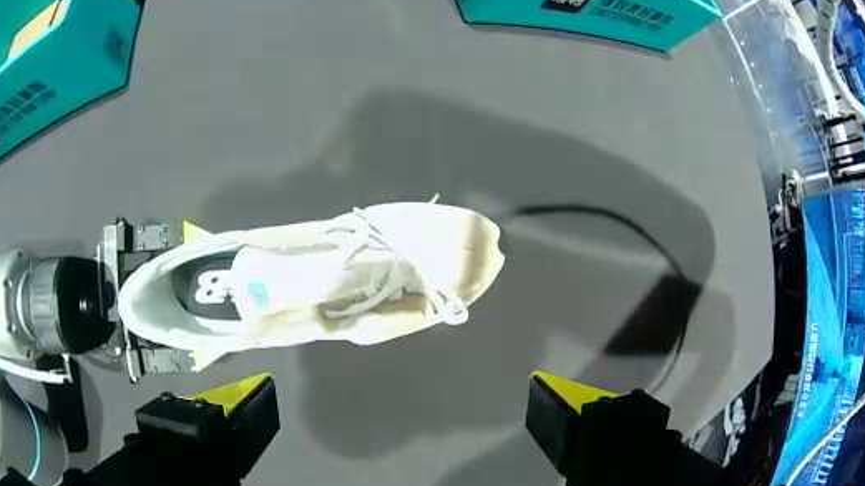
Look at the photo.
What's the grasp width for the white sneaker at (x=386, y=271)?
I'd say 76 millimetres.

Find the true width of the white tongue.
36 millimetres

Which is closer: the white tongue, the black insole?
The white tongue, by the look of it.

Could you estimate how far the white sneaker at (x=386, y=271) is from the camera?
The depth is 227 millimetres.

